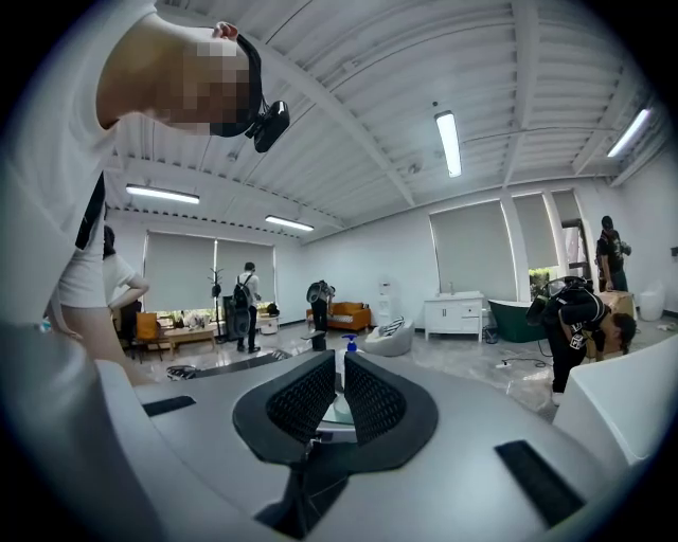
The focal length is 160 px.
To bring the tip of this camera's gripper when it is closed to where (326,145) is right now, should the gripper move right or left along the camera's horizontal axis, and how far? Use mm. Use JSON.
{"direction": "left", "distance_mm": 178}

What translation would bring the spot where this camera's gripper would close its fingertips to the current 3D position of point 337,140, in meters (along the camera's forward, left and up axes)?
(1.495, 0.046, 1.645)

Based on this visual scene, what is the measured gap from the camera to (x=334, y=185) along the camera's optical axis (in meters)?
2.56

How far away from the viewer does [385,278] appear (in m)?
3.38

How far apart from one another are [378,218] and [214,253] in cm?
414.5

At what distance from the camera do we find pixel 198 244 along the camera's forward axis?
9.985 ft

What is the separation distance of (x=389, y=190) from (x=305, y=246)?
3.33 m

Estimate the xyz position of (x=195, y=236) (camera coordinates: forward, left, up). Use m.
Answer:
(2.978, 3.486, 0.855)

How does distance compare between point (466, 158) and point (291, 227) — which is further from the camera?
point (291, 227)

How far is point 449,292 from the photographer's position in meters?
2.80

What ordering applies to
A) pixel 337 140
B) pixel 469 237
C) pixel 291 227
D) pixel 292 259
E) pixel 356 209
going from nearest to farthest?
1. pixel 337 140
2. pixel 469 237
3. pixel 356 209
4. pixel 291 227
5. pixel 292 259

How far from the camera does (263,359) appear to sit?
0.72 meters

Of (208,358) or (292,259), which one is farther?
(292,259)

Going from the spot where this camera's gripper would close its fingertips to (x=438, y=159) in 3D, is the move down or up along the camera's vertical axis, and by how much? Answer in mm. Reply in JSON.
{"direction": "up", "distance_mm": 1742}

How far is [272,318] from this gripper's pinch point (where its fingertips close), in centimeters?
437.9

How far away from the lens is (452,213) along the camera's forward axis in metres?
2.79

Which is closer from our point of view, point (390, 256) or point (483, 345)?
point (483, 345)

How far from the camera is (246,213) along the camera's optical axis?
3.13m

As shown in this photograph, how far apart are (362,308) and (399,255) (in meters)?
1.50

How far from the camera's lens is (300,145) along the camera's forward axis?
5.308 feet

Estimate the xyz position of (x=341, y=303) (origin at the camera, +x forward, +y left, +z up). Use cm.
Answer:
(395.0, 0.4, -77.5)

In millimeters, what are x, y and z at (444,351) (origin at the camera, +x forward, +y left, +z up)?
(1942, -1483, -1153)

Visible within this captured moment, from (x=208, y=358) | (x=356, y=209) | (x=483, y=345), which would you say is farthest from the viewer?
(x=356, y=209)

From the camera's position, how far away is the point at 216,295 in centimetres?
296.0

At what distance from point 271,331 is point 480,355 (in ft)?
13.94

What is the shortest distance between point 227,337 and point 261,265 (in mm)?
2072

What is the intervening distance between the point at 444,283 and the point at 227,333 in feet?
15.70
